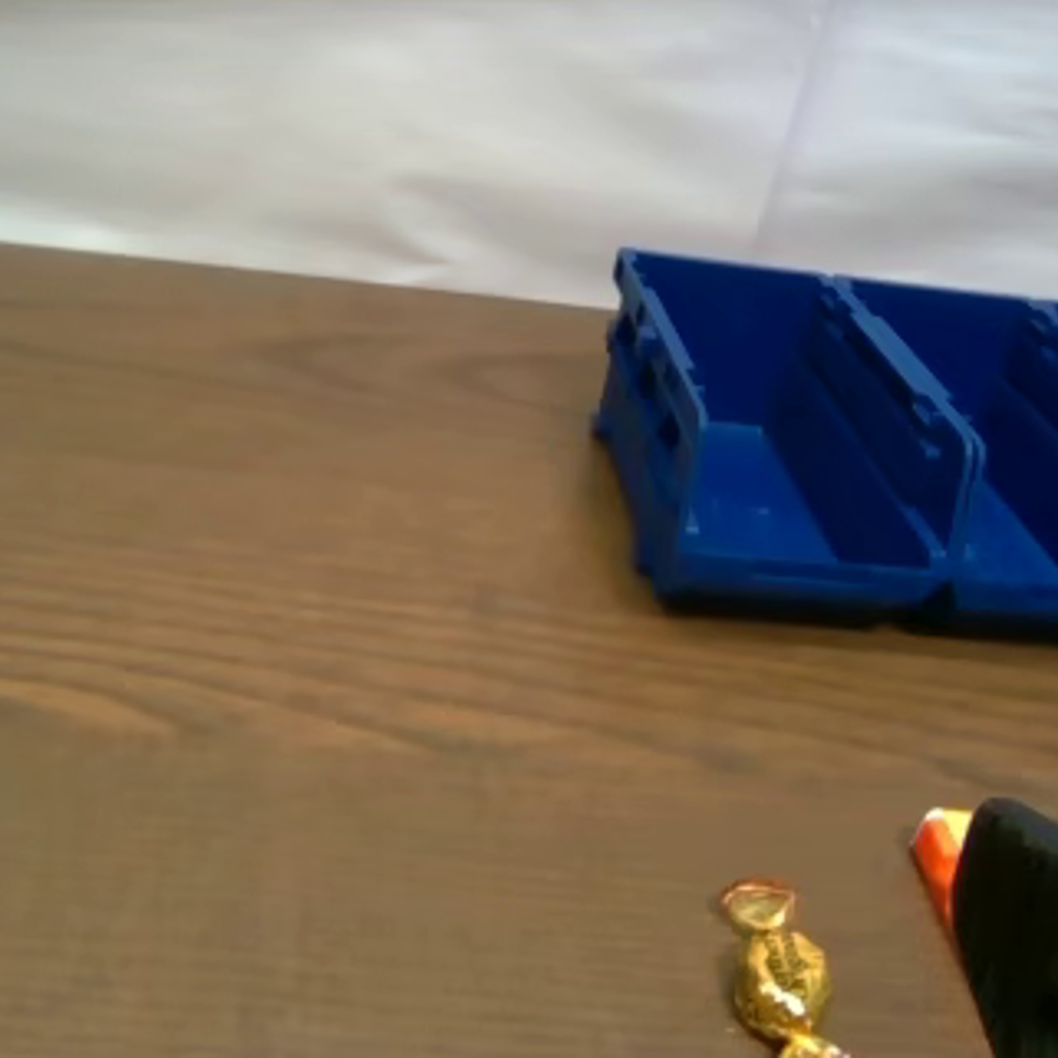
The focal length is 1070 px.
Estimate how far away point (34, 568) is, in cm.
37.0
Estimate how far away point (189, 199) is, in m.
0.588
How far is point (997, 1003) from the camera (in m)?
0.085
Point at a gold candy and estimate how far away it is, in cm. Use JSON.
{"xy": [782, 977], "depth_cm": 26.2}
